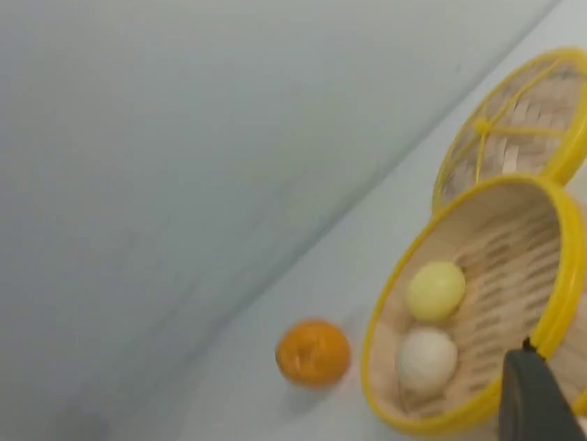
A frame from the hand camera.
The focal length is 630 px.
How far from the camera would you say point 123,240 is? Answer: 86.0 cm.
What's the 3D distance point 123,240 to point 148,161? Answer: Roughly 12.9 cm.
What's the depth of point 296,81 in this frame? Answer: The depth is 73.6 cm.
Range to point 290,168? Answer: 80.2 cm from the camera.
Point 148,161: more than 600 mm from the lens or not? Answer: yes
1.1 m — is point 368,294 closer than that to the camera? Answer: yes
